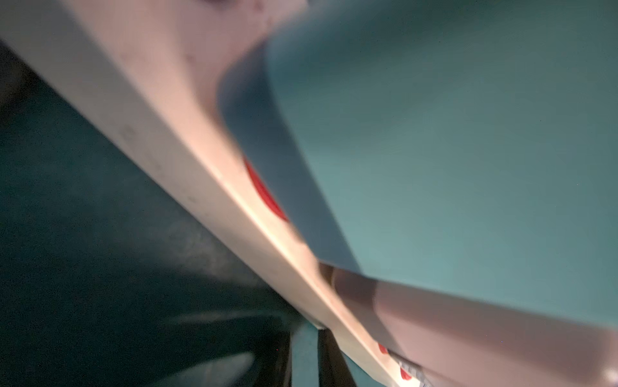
Guess how far pixel (x=247, y=370) is from the lens.
1) 16.2 cm
2) 8.3 cm
3) 31.9 cm
4) 4.2 cm
-> 2
Give me the range from the camera to pixel (x=254, y=321).
1) 3.7 cm
2) 2.4 cm
3) 8.3 cm
4) 5.5 cm
-> 3
Camera-to-pixel (x=301, y=320) range?
1) 0.9 cm
2) 2.1 cm
3) 9.9 cm
4) 4.5 cm
-> 3
What's the depth to pixel (x=220, y=336)?
1) 3.8 cm
2) 7.4 cm
3) 1.9 cm
4) 14.5 cm
-> 2
So how far away from us is pixel (x=180, y=353) in this picture?
1) 12.4 cm
2) 23.5 cm
3) 3.5 cm
4) 6.6 cm
-> 4
What distance is there between pixel (x=235, y=310) and pixel (x=247, y=370)?
1) 1.2 cm
2) 2.5 cm
3) 5.1 cm
-> 2
